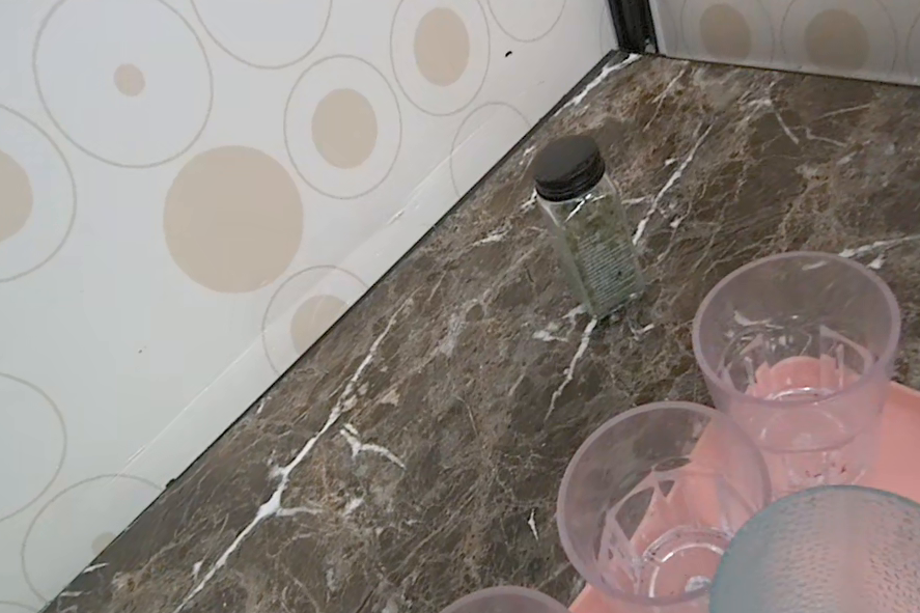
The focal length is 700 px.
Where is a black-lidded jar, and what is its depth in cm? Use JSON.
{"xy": [580, 198], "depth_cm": 40.9}
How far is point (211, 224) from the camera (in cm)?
51.9
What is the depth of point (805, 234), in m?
0.455
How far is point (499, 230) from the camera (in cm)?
57.5
